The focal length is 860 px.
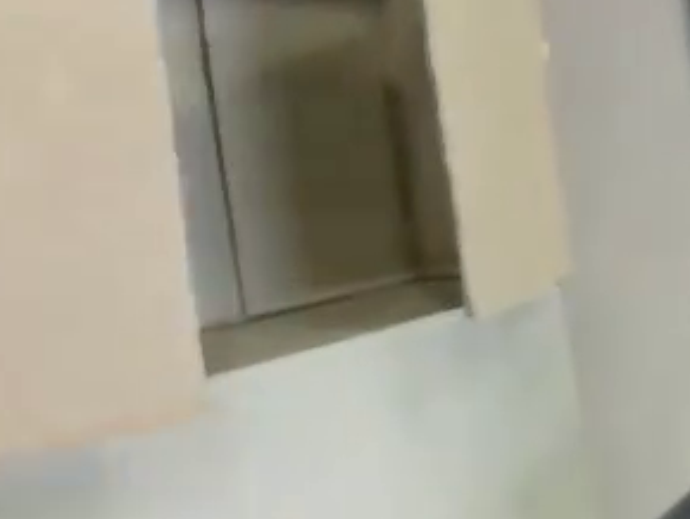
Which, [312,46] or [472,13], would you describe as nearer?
[472,13]

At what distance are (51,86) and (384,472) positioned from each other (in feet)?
0.642

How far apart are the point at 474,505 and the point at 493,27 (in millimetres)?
205

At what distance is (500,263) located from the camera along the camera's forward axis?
1.109 feet

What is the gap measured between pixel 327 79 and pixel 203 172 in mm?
93

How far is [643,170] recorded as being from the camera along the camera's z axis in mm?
672

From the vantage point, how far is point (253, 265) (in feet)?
1.353

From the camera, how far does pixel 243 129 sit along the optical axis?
41.2cm

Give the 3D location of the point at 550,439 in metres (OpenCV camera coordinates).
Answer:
(0.099, 0.085, 0.402)

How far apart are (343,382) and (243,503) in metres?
0.060

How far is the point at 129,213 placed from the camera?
0.713ft

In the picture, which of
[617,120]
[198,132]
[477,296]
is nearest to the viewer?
[477,296]

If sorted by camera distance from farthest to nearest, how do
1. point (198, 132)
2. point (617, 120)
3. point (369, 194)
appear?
point (617, 120), point (369, 194), point (198, 132)

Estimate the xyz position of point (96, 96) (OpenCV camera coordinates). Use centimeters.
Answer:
(-6.4, -4.3, 21.5)

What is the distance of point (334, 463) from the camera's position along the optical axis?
1.025 ft

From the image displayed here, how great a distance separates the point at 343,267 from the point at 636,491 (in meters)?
0.364

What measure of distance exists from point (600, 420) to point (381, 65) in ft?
1.045

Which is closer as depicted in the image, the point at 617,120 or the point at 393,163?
the point at 393,163

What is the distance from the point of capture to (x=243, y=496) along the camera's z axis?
286 mm

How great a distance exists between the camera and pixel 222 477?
28.1cm

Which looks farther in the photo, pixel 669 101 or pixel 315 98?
pixel 669 101

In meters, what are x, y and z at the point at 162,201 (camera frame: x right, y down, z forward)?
(-0.047, -0.015, 0.221)

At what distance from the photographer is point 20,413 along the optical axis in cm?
20.6
